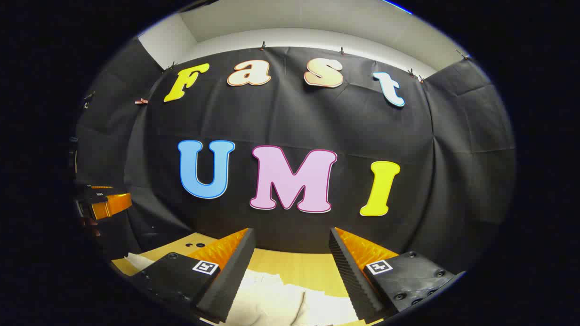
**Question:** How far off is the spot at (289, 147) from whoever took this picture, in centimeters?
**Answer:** That's 64.4 cm.

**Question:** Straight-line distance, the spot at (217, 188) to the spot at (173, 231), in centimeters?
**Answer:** It's about 47.5 cm.

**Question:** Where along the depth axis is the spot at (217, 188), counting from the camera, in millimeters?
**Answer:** Maybe 615 mm.

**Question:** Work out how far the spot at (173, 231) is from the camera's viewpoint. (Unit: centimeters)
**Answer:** 58.3 cm, roughly.

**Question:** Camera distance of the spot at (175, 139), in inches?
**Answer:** Roughly 21.9 in.

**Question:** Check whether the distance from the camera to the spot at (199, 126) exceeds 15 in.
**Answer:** Yes

